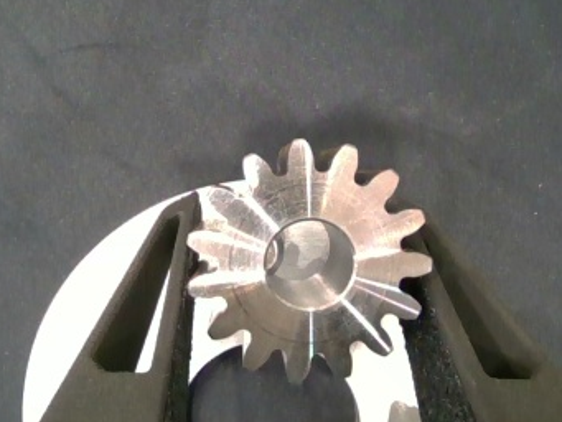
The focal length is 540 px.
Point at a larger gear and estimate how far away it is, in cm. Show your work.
Location: (325, 295)
Endpoints: (203, 261), (430, 261)
Size in pixels = 430 − 203 = 227 px
Actual size ≈ 4.1 cm
Depth = focal length × actual size / size in pixels = 540 × 4.1 / 227 = 9.8 cm
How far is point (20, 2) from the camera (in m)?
0.144
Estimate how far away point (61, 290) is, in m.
0.148
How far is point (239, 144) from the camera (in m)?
0.148
